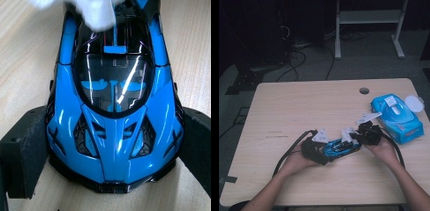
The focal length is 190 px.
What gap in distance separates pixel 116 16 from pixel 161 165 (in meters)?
0.074

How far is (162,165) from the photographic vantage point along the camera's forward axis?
0.083 meters

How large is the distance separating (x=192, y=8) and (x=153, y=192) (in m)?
0.154

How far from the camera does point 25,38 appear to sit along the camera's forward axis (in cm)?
14.4

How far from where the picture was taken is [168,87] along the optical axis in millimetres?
89

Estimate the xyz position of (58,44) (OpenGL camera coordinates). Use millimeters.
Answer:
(-35, 46, -143)

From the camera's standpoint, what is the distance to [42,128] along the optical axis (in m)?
0.079

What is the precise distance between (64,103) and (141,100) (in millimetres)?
34

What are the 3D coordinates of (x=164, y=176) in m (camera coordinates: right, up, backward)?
(0.031, -0.037, -0.102)

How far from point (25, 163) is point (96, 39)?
0.210ft

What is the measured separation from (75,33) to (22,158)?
2.69 inches

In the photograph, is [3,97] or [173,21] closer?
[3,97]

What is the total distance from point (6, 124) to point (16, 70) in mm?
40

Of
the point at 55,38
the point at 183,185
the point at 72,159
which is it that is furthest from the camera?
the point at 55,38

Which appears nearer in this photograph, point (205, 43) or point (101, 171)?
point (101, 171)

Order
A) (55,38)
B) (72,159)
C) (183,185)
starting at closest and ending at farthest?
(72,159) < (183,185) < (55,38)

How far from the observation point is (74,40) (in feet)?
0.322

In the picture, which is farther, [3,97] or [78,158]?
[3,97]

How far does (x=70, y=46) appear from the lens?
0.097 m

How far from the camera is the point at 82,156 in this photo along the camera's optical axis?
8.4 centimetres

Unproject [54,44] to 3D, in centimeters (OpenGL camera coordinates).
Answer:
(-3.9, 4.6, -14.2)

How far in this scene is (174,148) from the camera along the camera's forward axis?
0.268 ft

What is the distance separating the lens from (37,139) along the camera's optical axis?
0.241 feet
